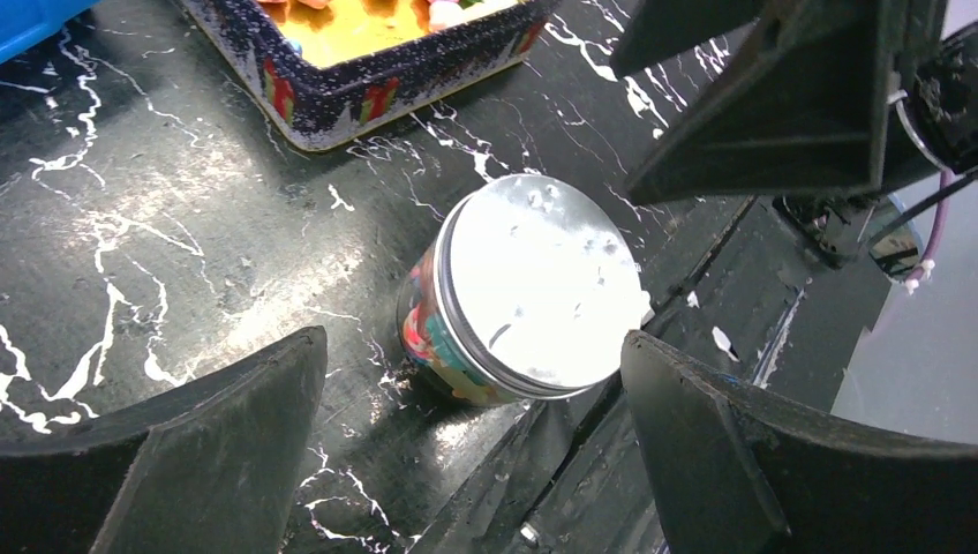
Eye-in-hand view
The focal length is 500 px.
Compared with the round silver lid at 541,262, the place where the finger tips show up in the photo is lower.
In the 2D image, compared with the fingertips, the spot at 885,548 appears lower.
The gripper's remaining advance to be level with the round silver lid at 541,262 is 3.9 centimetres.
